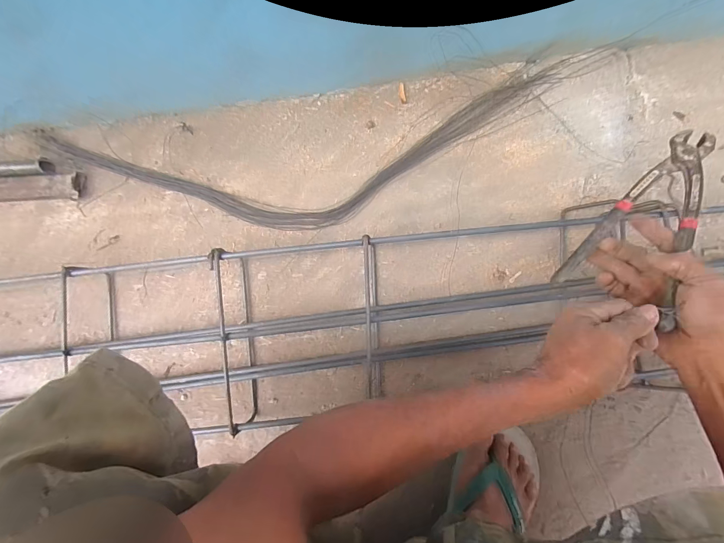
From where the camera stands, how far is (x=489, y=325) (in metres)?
0.516

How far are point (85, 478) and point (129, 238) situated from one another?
17.89 inches

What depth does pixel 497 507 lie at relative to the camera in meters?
0.426

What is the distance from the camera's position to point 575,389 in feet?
0.894

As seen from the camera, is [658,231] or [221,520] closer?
[221,520]

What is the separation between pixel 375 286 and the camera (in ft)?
1.721

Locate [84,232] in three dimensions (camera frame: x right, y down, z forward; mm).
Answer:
(-449, -63, 557)

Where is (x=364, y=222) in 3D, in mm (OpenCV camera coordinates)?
(4, -77, 536)

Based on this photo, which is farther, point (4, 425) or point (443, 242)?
point (443, 242)

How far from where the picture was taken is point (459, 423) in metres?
0.274

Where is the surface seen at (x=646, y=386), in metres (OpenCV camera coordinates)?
(0.400, 0.161, 0.483)

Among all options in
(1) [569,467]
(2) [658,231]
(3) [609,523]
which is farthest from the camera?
(1) [569,467]

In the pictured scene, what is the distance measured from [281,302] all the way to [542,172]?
447 mm

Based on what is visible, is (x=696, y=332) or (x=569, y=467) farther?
(x=569, y=467)

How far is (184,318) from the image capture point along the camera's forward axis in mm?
543

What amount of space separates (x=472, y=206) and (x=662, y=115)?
1.034ft

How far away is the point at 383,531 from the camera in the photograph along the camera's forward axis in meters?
0.468

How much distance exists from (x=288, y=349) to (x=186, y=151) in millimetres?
359

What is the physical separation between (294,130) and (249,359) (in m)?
0.370

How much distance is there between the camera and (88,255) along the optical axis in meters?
0.550

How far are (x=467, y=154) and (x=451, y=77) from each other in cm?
12.5

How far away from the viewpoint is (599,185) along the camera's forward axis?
515 millimetres

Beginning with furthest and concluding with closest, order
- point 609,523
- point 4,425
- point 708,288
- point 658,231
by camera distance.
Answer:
point 658,231 > point 708,288 > point 609,523 > point 4,425
